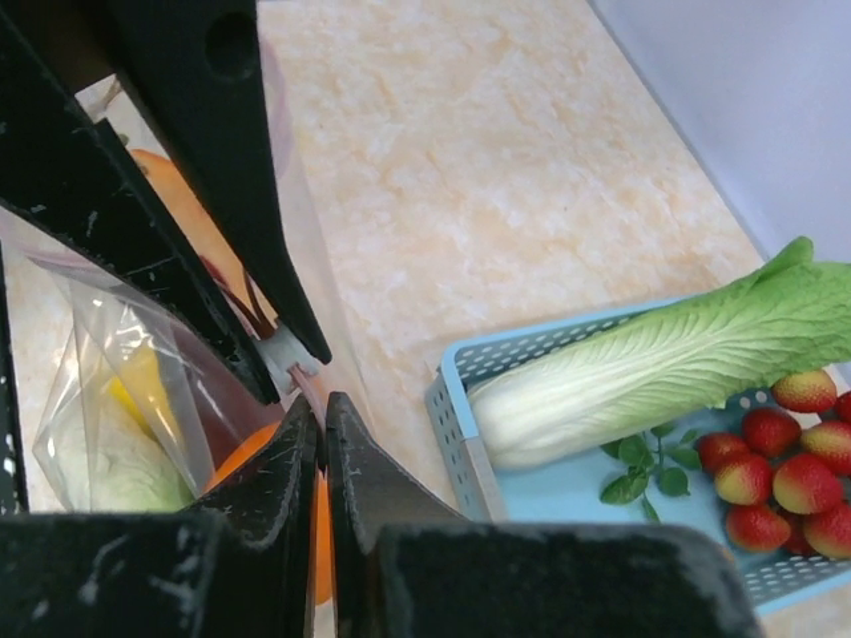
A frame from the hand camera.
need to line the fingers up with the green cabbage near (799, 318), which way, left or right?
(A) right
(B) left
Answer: A
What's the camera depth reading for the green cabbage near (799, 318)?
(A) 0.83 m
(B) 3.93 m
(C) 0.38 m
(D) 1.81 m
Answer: C
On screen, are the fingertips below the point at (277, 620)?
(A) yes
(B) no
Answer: B
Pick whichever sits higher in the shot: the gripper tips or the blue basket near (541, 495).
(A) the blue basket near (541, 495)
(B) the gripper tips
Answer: B
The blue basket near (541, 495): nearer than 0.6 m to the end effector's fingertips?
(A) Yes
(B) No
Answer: A
